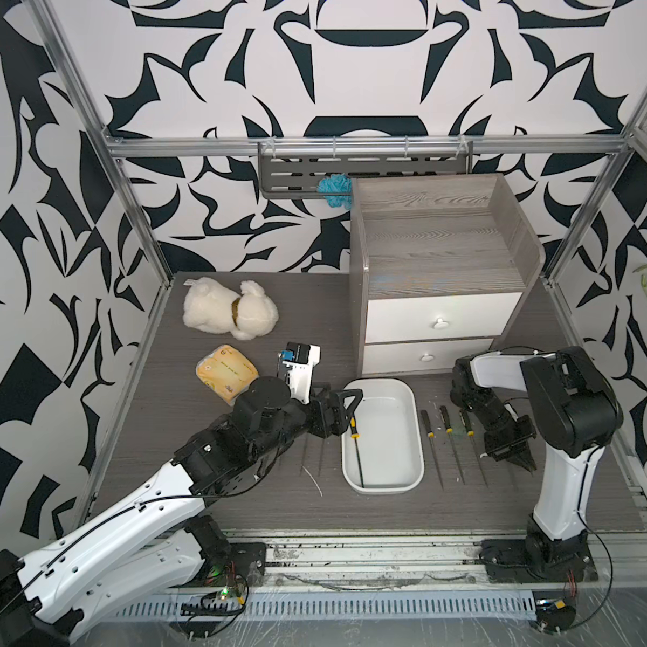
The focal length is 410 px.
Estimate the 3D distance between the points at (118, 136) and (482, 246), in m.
0.84
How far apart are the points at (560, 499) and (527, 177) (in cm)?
77.2
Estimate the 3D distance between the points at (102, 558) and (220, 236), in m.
0.89
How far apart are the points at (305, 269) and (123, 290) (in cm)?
50.1
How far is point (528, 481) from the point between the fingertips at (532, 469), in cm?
4.0
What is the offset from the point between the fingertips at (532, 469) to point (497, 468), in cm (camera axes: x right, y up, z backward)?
-5.7, -1.1, -3.8
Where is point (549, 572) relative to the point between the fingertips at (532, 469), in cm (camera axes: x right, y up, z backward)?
-3.9, -11.9, 14.4
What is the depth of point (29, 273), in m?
0.73
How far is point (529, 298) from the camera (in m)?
0.79
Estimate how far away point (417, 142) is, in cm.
93.7
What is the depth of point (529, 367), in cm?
56.9
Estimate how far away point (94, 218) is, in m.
0.93
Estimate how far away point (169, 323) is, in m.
1.11
